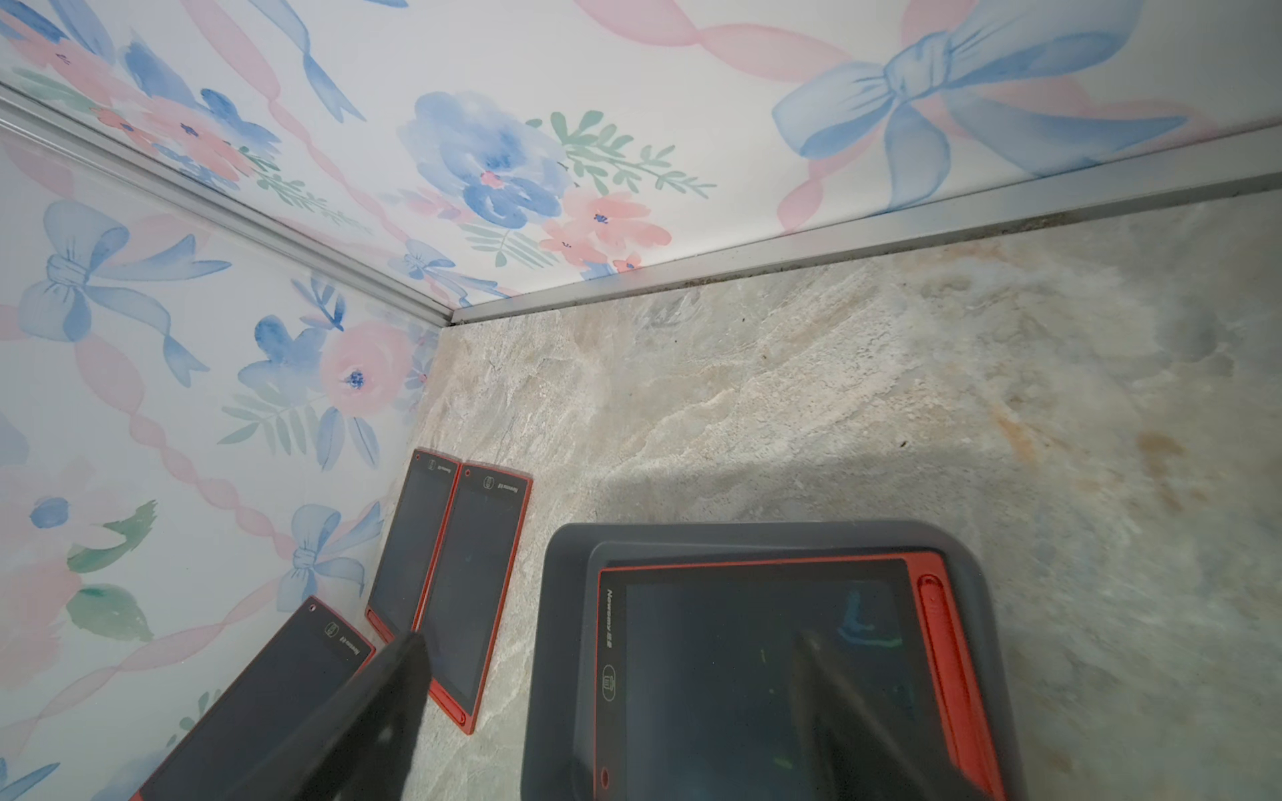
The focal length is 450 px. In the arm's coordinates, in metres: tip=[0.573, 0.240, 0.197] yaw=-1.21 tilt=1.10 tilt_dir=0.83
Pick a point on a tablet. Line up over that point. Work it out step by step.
Tablet: pixel (701, 627)
Where the gripper would land: (870, 649)
Error right in the picture ≈ -0.096 m
Error up in the picture ≈ 0.009 m
Picture right, in the arm's axes = (cos(yaw), sin(yaw)) = (cos(-1.21), sin(-1.21)) = (0.353, -0.936)
Picture up, in the arm's axes = (-sin(yaw), cos(yaw)) = (0.936, 0.353)
Move = error right × picture right + error up × picture up = -0.096 × (0.353, -0.936) + 0.009 × (0.936, 0.353) = (-0.025, 0.093) m
Goal = tip + move = (0.573, 0.240) + (-0.025, 0.093) = (0.548, 0.333) m
Distance to move = √((-0.025)² + 0.093²) = 0.096 m
Already lined up (within 0.02 m)? 0.096 ≥ 0.02, so no
